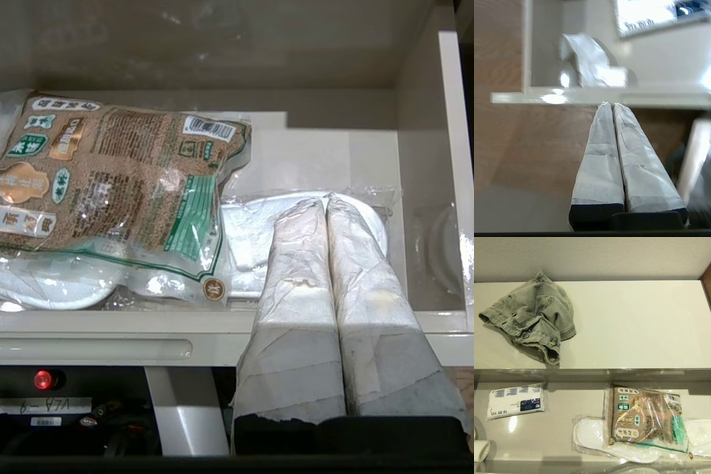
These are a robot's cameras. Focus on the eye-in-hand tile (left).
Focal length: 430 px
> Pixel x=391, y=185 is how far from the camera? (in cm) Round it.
Pixel x=391, y=185 is at a depth of 46 centimetres.
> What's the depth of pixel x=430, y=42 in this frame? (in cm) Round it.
Pixel x=430, y=42 has a depth from the camera of 35 centimetres.
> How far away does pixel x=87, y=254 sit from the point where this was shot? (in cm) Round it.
Pixel x=87, y=254 is at a depth of 41 centimetres.
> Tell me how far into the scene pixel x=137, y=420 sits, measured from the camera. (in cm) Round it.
Relative to the camera, pixel x=137, y=420 sits at a depth of 58 centimetres.
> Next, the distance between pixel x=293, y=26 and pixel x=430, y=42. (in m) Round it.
The distance separating pixel x=293, y=26 and pixel x=430, y=42 is roughly 0.12 metres.
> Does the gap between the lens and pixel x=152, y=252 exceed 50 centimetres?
No.
